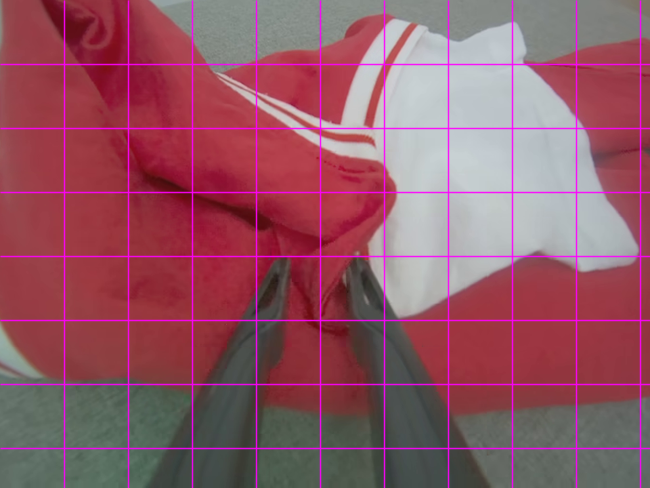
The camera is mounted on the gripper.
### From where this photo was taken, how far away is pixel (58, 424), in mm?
Approximately 84 millimeters.

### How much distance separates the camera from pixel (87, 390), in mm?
I'd say 90 millimeters.

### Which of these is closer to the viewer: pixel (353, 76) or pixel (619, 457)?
Pixel (619, 457) is nearer.

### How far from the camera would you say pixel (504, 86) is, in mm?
Somewhere near 165 millimeters.

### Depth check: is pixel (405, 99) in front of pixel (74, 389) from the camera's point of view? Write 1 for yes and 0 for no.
0

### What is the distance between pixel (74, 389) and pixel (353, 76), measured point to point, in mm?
Roughly 159 millimeters.

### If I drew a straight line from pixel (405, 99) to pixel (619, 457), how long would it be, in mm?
I'd say 160 millimeters.

